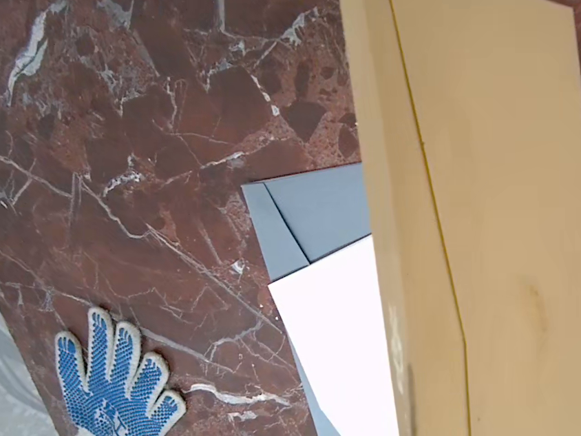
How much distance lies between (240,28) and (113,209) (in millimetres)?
200

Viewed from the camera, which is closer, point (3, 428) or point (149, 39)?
point (149, 39)

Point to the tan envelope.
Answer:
(510, 284)

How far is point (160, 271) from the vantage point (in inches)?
17.11

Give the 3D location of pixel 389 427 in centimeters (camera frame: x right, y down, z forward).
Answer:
(7.3, 14.7, 33.2)

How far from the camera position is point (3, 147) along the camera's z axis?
1.663 feet

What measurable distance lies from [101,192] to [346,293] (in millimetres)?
236

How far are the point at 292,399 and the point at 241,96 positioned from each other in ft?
0.738

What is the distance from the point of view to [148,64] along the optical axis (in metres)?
0.373

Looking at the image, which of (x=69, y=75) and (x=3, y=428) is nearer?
(x=69, y=75)

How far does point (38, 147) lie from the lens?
476 mm

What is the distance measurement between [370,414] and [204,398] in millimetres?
184

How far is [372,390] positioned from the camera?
0.328 m

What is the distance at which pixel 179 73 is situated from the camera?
14.11 inches

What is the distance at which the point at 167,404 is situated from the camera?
48.3 cm

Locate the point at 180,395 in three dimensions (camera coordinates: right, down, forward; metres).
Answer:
(-0.100, 0.161, 0.475)

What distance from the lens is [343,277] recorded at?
320 millimetres

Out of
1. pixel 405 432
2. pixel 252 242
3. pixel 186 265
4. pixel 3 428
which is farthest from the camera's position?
pixel 3 428
